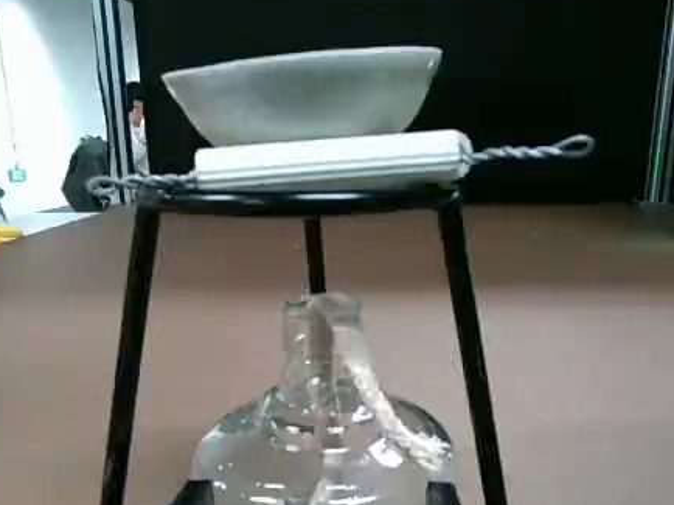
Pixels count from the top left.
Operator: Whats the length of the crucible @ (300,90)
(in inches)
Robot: 2.2 in.
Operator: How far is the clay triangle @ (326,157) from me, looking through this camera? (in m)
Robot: The depth is 0.117 m.
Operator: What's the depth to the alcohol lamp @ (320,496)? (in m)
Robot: 0.154 m or so.
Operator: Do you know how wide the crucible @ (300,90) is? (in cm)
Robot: Looks like 1.6 cm.
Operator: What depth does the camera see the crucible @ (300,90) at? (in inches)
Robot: It's about 4.6 in away.
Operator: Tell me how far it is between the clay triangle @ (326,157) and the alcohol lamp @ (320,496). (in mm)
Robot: My estimate is 85 mm.
